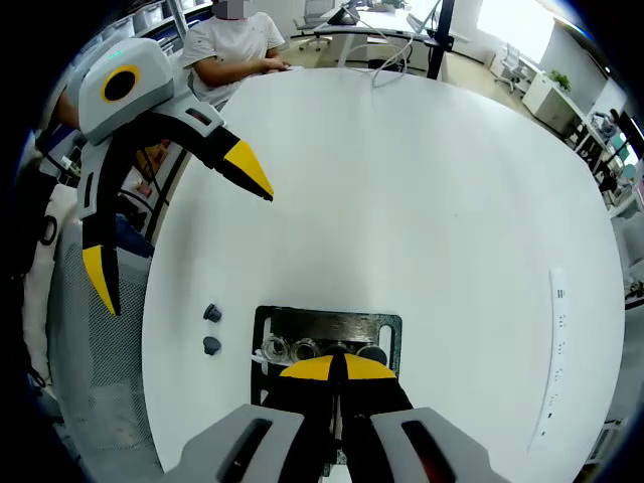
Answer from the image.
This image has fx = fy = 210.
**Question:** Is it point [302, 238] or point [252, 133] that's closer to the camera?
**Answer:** point [302, 238]

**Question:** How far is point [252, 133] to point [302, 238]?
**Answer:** roughly 21.3 cm

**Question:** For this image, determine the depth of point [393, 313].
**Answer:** roughly 19.4 cm

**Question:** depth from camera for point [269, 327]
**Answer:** roughly 19.0 cm

